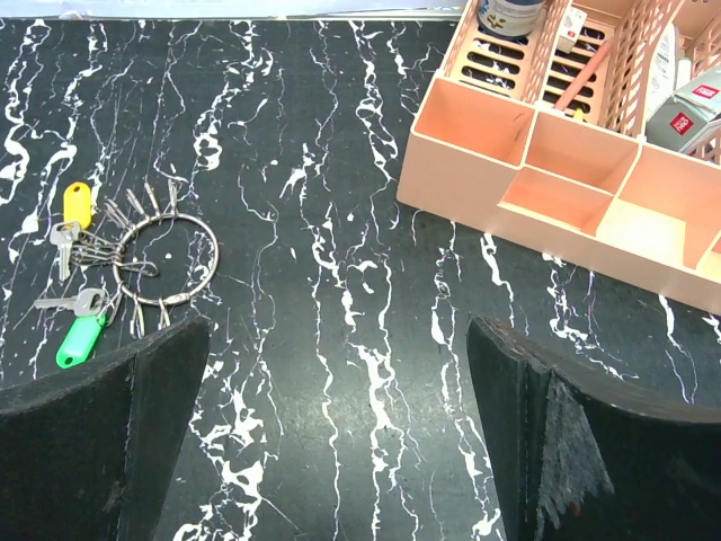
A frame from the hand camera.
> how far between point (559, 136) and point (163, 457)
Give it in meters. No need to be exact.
0.35 m
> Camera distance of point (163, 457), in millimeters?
114 mm
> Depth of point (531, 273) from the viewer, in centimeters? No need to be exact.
38 cm
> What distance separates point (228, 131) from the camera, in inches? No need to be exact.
16 in
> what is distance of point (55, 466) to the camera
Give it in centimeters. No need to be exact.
7 cm
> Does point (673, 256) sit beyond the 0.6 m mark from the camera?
no
